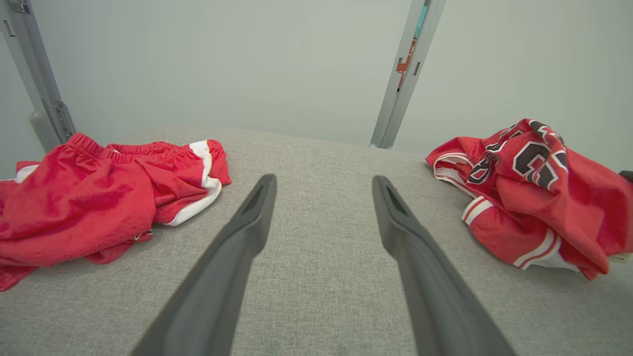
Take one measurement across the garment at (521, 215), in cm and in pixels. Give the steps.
Physical size ≈ 12.2 cm
Opposite edges: (495, 254), (568, 147)
Size in pixels = √((568 - 495)² + (254 - 147)²) = 130 px
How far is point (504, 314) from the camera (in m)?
0.203
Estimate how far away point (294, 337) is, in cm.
16.9
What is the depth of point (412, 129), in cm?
74.9
